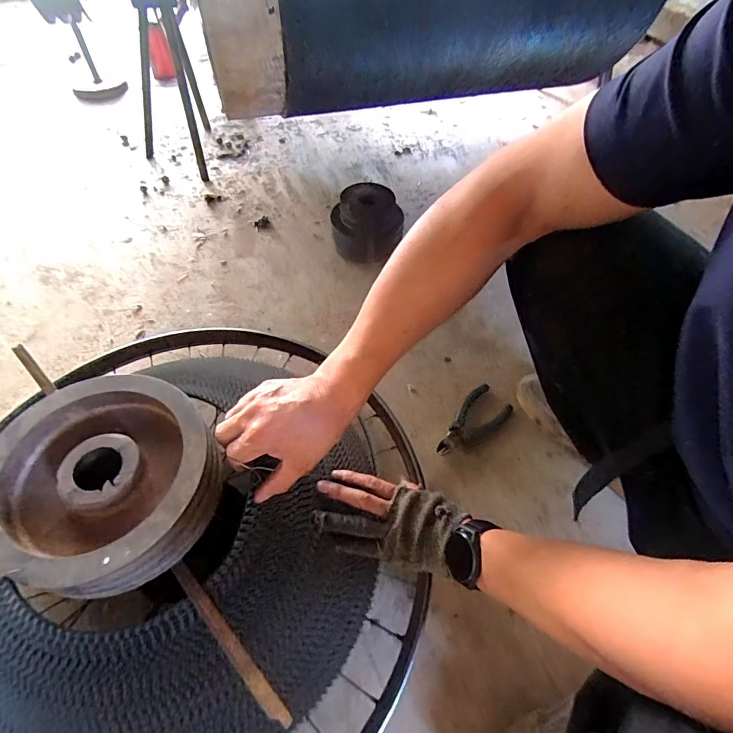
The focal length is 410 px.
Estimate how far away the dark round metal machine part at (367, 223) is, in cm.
88.4
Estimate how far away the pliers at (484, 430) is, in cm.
66.6
